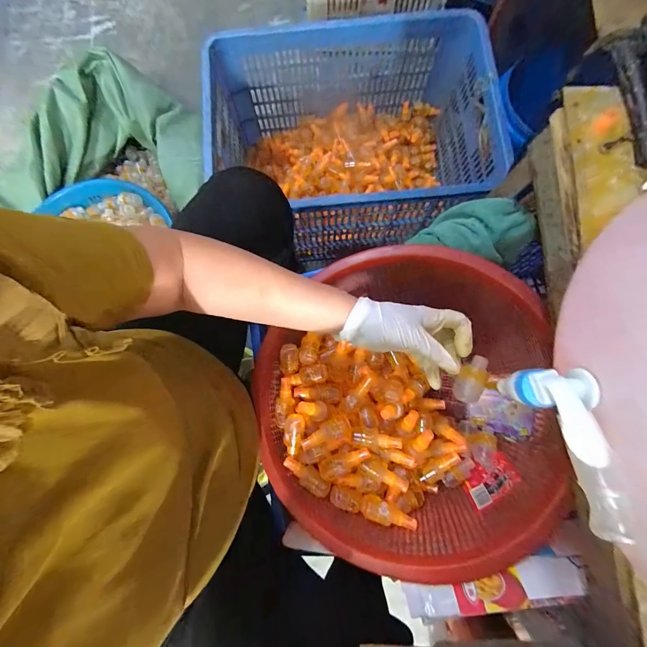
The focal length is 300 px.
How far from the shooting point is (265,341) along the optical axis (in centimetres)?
49.4

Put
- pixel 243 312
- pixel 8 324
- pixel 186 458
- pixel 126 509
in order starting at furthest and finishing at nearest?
pixel 243 312, pixel 186 458, pixel 126 509, pixel 8 324

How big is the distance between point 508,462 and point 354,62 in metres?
0.908

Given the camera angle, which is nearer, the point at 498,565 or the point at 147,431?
the point at 147,431

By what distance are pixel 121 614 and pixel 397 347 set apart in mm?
290

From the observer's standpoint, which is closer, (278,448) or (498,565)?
(498,565)

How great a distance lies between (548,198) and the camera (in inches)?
13.06

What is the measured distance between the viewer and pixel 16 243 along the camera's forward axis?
0.201 m

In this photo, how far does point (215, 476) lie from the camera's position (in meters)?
0.383

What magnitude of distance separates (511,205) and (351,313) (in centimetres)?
28.0

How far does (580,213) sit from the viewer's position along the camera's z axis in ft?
0.961

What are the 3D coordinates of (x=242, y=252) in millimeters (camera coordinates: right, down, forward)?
(-91, -80, 332)

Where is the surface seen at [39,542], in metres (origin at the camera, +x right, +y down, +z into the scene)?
(-0.152, 0.117, 0.158)

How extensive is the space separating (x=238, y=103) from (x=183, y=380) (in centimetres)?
79.3

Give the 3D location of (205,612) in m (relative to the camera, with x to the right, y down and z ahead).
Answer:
(-0.196, 0.476, 0.490)

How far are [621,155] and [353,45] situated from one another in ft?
2.153

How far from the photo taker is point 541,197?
344mm

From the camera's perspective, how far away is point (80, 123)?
0.825 meters

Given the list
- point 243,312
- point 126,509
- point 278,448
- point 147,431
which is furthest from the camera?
point 278,448

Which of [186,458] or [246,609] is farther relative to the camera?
[246,609]

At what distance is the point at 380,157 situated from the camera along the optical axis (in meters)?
0.830

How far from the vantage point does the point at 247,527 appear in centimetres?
63.7

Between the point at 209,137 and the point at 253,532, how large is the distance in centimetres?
84.6
